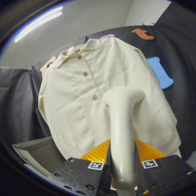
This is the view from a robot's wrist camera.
In this photo, of the lowest button at <94, 98> and pixel <72, 43>, the more distant one is pixel <72, 43>.
Looking through the camera, the garment steamer at <122, 127> is about 12.1 centimetres away.
Measured in 3D, the distance from pixel <106, 74> to the black cloth wall at <192, 89> is 67.4 centimetres.
